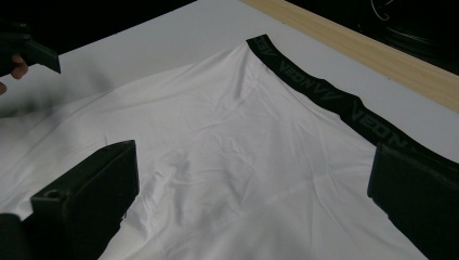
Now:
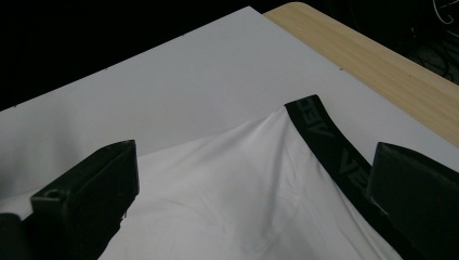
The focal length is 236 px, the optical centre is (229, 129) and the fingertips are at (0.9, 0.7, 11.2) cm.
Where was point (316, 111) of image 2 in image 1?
[266, 43]
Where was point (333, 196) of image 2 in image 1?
[277, 82]
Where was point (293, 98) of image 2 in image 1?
[251, 37]
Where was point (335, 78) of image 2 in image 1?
[278, 27]
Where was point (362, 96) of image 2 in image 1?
[295, 35]
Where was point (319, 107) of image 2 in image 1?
[268, 41]
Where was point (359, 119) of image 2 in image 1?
[293, 47]
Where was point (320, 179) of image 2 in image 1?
[269, 74]
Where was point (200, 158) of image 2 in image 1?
[191, 74]
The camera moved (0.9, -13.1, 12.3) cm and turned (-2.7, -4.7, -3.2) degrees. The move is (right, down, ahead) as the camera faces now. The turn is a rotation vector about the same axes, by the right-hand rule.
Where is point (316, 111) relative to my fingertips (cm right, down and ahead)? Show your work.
Same point in image 1: (266, 43)
Lens distortion: small
Corrected for the turn = (266, 43) rotated by (2.7, 4.7, 3.2) degrees = (292, 31)
Shift in y = 31 − 111 = -80 px
Pixels from centre = 31 − 129 = -98 px
Depth = (focal length × move down − pixels from centre × move ahead) / shift = (236 × (-13.1) − (-98) × 12.3) / (-80) = (-3091.6 − (-1205.4)) / (-80) = -1886.2 / (-80) = 23.6 cm
Right of the camera = (x − centre x) × depth / focal length = (316 − 229) × 23.6 / 236 = 8.7 cm
Down from the camera = (y − centre y) × depth / focal length = (111 − 129) × 23.6 / 236 = -1.8 cm
From the fingertips = (right, down, depth) − fingertips = (8.7, -1.8, 23.6) − (0.9, 0.7, 11.2) = (7.8, -2.5, 12.4) cm
Would closing now pinch that exact spot? no
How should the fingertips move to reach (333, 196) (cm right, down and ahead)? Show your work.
Same point in image 1: (277, 82)
Lens distortion: small
Corrected for the turn = (277, 82) rotated by (2.7, 4.7, 3.2) degrees = (301, 73)
Shift in y = 73 − 196 = -123 px
Pixels from centre = 73 − 129 = -56 px
Depth = (focal length × move down − pixels from centre × move ahead) / shift = (236 × (-13.1) − (-56) × 12.3) / (-123) = (-3091.6 − (-688.8)) / (-123) = -2402.8 / (-123) = 19.5 cm
Right of the camera = (x − centre x) × depth / focal length = (333 − 229) × 19.5 / 236 = 8.6 cm
Down from the camera = (y − centre y) × depth / focal length = (196 − 129) × 19.5 / 236 = 5.5 cm
From the fingertips = (right, down, depth) − fingertips = (8.6, 5.5, 19.5) − (0.9, 0.7, 11.2) = (7.7, 4.8, 8.3) cm
Would closing now pinch that exact spot? no
